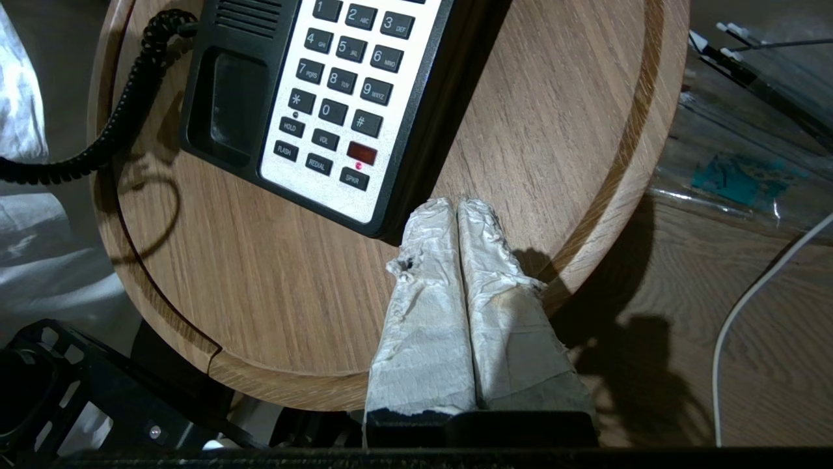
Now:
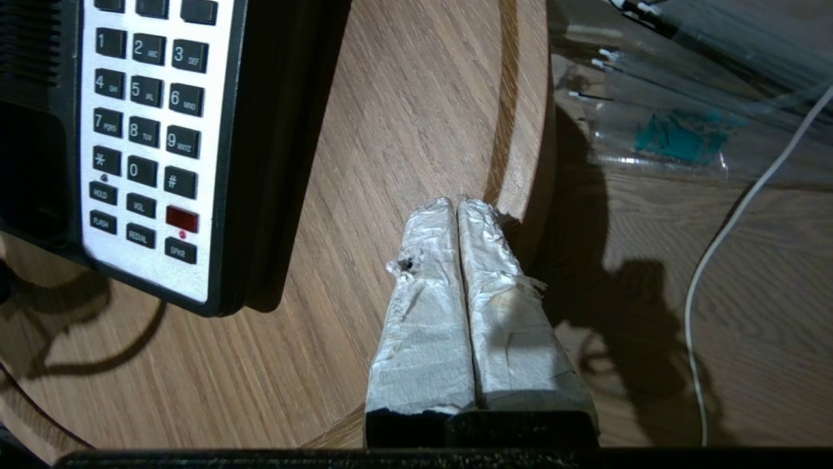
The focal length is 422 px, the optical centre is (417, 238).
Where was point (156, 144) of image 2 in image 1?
[351, 91]
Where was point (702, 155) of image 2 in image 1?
[757, 200]
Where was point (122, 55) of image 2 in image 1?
[335, 19]
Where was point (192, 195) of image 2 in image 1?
[375, 134]
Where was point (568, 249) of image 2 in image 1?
[607, 271]
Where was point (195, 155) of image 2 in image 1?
[385, 102]
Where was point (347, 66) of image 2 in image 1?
[504, 54]
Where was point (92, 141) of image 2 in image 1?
[292, 84]
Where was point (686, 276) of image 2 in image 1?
[721, 315]
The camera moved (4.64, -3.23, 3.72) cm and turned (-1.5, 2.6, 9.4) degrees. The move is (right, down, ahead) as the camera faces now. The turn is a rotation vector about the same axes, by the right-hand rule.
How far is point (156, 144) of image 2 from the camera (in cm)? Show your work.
Match in image 1: (351, 91)
Lens distortion: small
With the camera's turn undone = (351, 91) rotated by (1.5, -2.6, -9.4) degrees = (306, 92)
Shift in x = 306 - 156 = 150 px
Pixels from centre = 306 - 417 = -111 px
Depth = (focal length * move right - pixels from centre * move ahead) / shift = (422 * 4.64 - (-111) * 3.72) / 150 = (1958.08 - (-412.92)) / 150 = 2371 / 150 = 15.8 cm
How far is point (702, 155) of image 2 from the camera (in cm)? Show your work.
Match in image 1: (757, 200)
Lens distortion: small
With the camera's turn undone = (757, 200) rotated by (1.5, -2.6, -9.4) degrees = (717, 138)
Shift in y = 138 - 155 = -17 px
Pixels from centre = 138 - 238 = -100 px
Depth = (focal length * move down - pixels from centre * move ahead) / shift = (422 * (-3.23) - (-100) * 3.72) / (-17) = (-1363.06 - (-372)) / (-17) = -991.06 / (-17) = 58.3 cm
